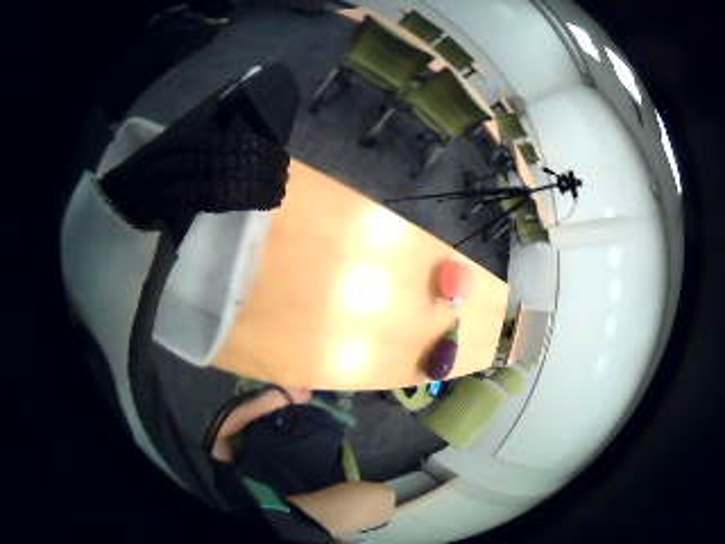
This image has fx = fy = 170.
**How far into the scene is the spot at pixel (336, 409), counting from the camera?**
0.461 m

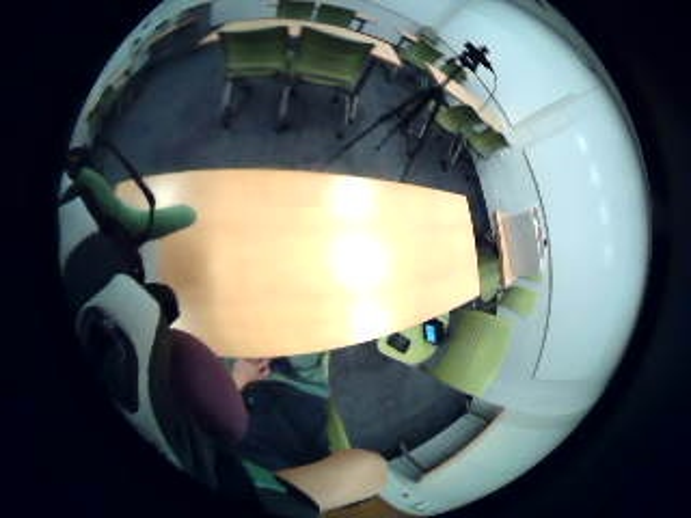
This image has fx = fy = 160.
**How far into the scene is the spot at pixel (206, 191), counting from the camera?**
0.284 m

